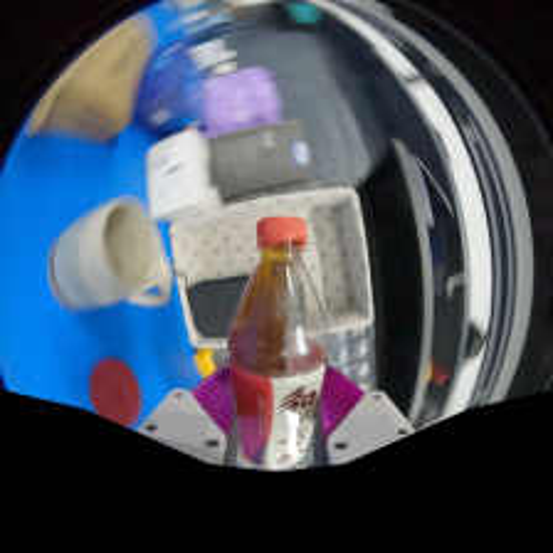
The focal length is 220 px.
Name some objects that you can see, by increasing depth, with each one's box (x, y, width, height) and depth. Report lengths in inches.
- white box: [146, 128, 66, 92], 11.6 in
- black rectangular object: [188, 276, 61, 62], 14.5 in
- black rectangular object: [210, 121, 104, 79], 14.8 in

